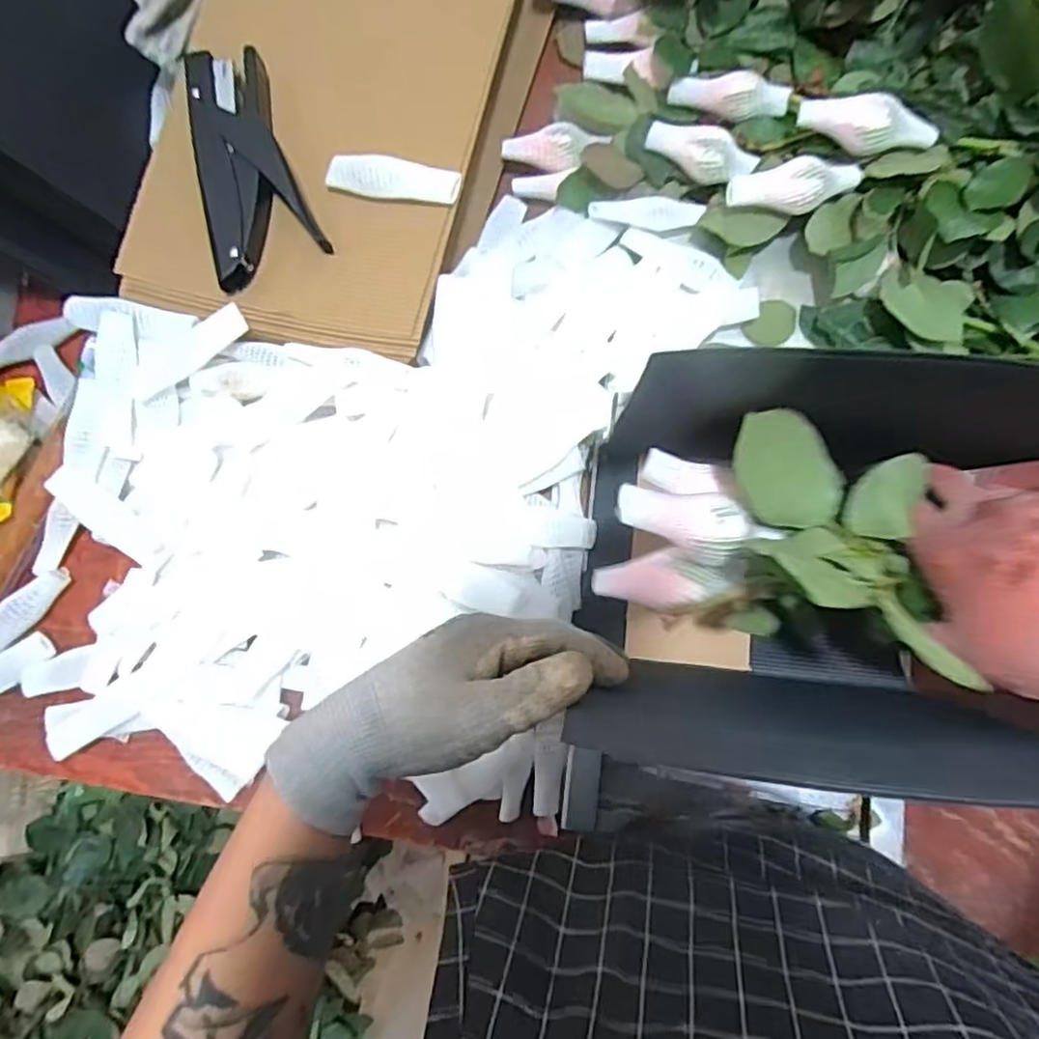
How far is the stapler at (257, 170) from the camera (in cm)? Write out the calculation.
Edge pixels: (184, 55), (260, 263)
Real span ≈ 14.6 cm
Apparent span = √((260 - 184)² + (263 - 55)²) = 221 px
Focal length ≈ 660 px
Depth = focal length × real span / apparent span = 660 × 14.6 / 221 = 43.6 cm
